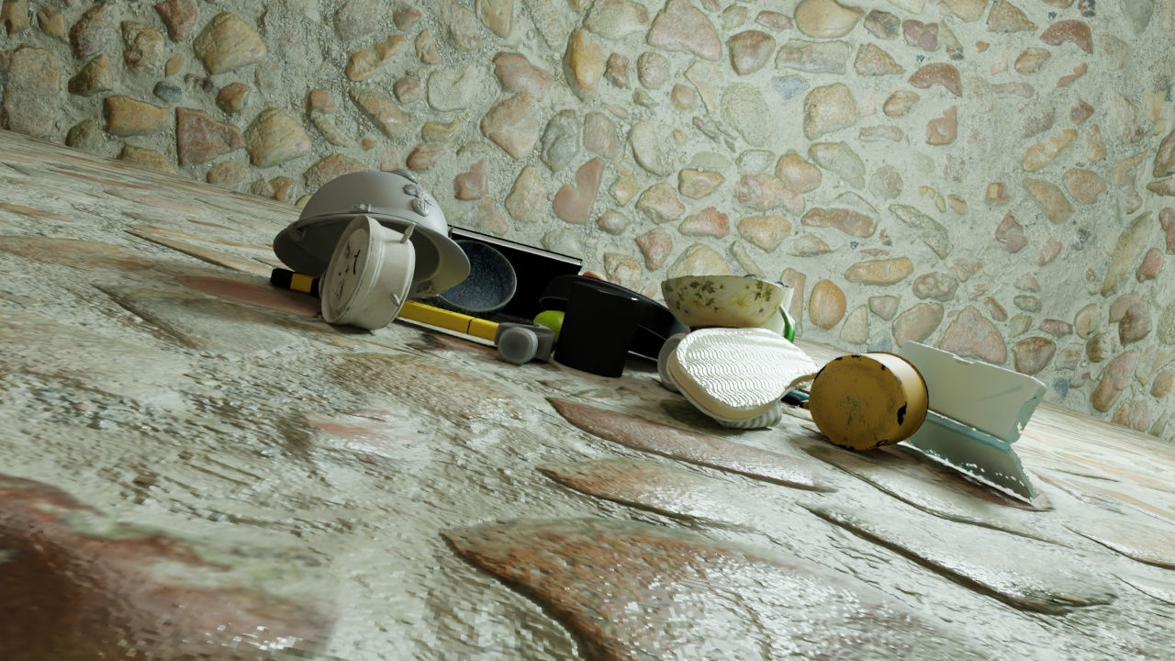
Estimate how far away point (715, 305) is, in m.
0.942
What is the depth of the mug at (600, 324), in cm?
93.7
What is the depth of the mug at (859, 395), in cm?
87.1
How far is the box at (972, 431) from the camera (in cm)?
88.1
